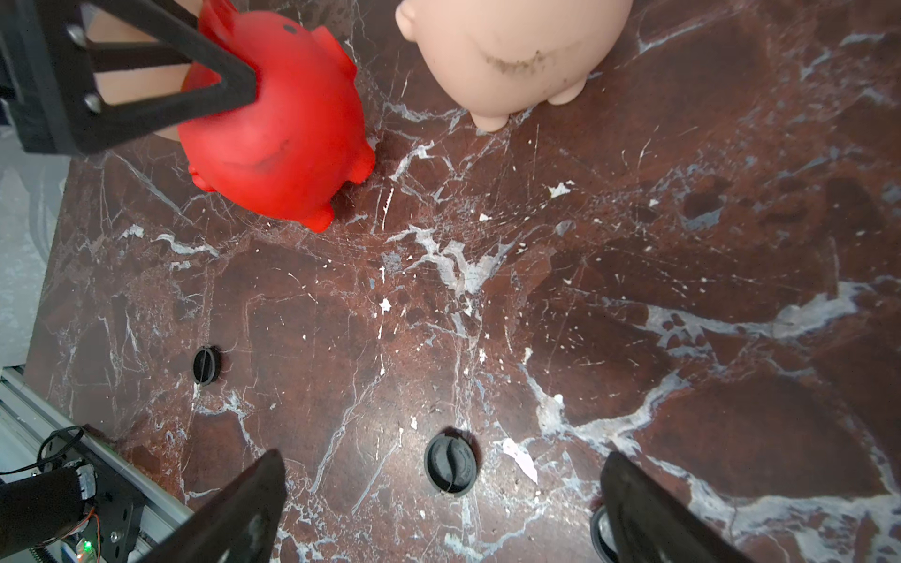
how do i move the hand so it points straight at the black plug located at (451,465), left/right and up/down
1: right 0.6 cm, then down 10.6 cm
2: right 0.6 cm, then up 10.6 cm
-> 1
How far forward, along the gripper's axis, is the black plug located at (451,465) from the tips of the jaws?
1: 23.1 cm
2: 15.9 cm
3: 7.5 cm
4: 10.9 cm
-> 3
